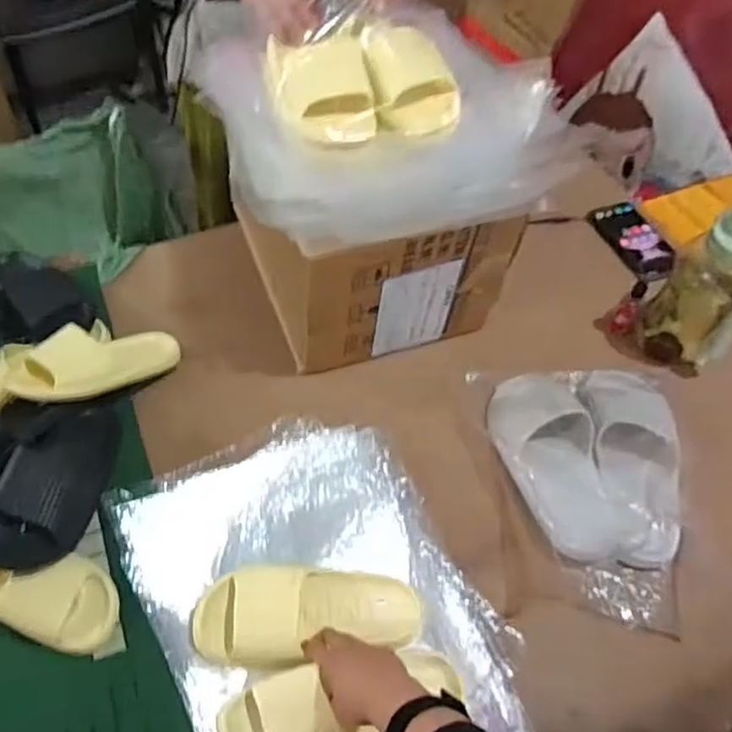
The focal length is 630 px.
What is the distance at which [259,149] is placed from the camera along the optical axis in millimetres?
769

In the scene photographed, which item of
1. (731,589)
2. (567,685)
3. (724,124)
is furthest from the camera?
(724,124)

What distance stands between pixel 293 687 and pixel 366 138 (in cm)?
63.3

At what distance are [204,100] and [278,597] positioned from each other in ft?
2.155

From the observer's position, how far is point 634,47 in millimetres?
1287

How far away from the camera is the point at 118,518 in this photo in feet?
2.325

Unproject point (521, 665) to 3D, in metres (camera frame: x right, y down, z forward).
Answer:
(0.161, 0.329, 0.714)

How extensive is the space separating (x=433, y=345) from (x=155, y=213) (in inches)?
27.28

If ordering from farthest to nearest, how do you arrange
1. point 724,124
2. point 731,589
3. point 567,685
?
point 724,124 → point 731,589 → point 567,685

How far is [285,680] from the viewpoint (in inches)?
24.28

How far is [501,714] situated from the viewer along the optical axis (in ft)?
2.178

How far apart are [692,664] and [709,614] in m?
0.061

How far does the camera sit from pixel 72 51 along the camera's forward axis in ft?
6.919

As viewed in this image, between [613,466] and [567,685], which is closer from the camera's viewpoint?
[567,685]

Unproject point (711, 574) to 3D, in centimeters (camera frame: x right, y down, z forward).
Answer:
(37.3, 23.9, 78.9)

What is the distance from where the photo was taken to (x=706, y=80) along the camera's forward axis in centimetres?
126.1

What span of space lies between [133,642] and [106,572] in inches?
3.57

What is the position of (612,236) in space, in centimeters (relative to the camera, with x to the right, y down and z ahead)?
(35.4, -19.0, 108.0)

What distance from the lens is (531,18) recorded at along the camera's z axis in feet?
6.645

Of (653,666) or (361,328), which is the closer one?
(653,666)

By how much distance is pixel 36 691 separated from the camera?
614 mm

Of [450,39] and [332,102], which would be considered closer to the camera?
[332,102]

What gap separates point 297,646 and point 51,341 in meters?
0.470
